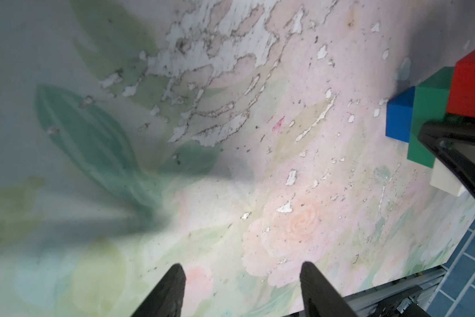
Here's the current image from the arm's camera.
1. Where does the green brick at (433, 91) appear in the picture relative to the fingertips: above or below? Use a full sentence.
In the picture, the green brick at (433, 91) is above the fingertips.
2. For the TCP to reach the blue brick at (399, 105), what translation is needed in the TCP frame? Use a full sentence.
Expressed in the hand's own frame, the displacement to the blue brick at (399, 105) is 12.6 centimeters right, 4.8 centimeters up and 9.4 centimeters forward.
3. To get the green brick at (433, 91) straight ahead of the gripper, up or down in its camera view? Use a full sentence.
To be aimed dead at the green brick at (433, 91), I should move in my camera view up.
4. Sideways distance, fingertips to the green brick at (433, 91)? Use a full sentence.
Laterally, the green brick at (433, 91) lies away from the gripper tips by 12.8 centimeters right.
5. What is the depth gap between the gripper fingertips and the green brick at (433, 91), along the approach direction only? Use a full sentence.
Only counting the approach direction, the green brick at (433, 91) is forward of the fingertip plane by 7.3 centimeters.
